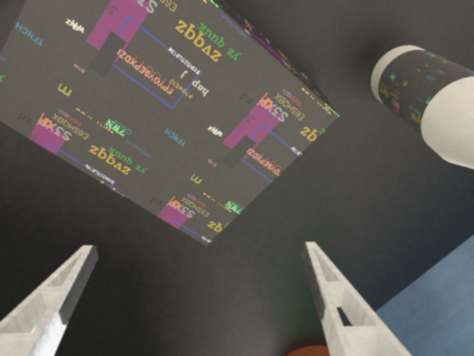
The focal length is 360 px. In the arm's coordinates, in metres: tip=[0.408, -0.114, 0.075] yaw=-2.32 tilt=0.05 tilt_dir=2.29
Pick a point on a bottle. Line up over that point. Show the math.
Bottle: pixel (429, 99)
Spot straight below the gripper: (212, 126)
Error right in the picture ≈ 0.116 m
Error up in the picture ≈ 0.022 m
Picture right, in the arm's axes = (cos(yaw), sin(yaw)) = (cos(-2.32), sin(-2.32)) = (-0.681, -0.732)
Picture up, in the arm's axes = (-sin(yaw), cos(yaw)) = (0.732, -0.681)
Move = error right × picture right + error up × picture up = 0.116 × (-0.681, -0.732) + 0.022 × (0.732, -0.681) = (-0.063, -0.100) m
Goal = tip + move = (0.408, -0.114) + (-0.063, -0.100) = (0.345, -0.214) m
Distance to move = √((-0.063)² + (-0.100)²) = 0.118 m
Lined up before the move (within 0.02 m)? 0.118 ≥ 0.02, so no
